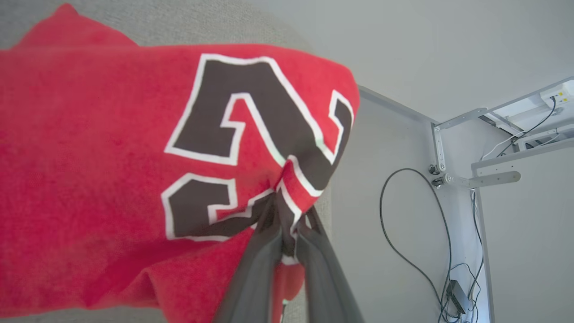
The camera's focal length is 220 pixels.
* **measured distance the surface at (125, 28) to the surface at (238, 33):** 4.7 in
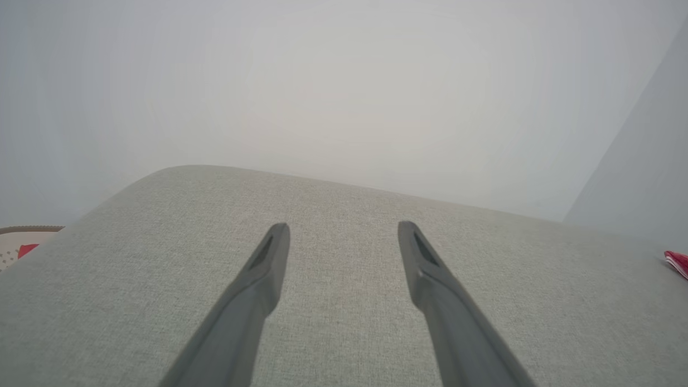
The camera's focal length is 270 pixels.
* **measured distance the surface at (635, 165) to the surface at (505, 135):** 12.1 in
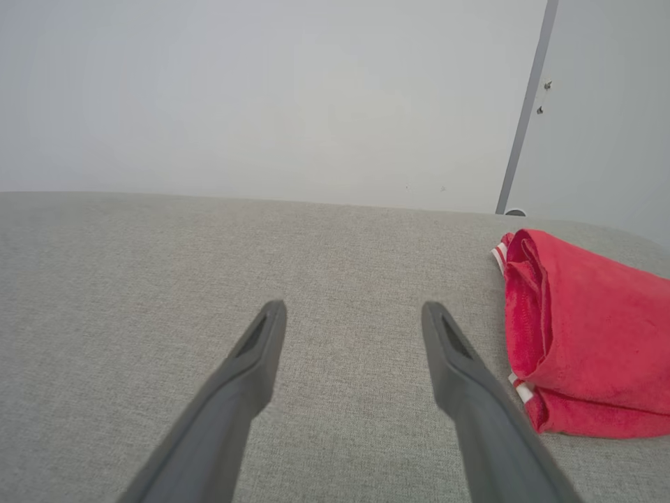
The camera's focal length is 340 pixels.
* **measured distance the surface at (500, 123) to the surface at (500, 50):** 4.2 in
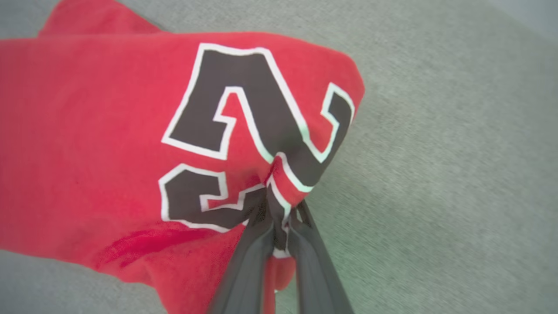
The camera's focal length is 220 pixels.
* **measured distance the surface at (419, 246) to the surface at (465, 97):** 4.5 in
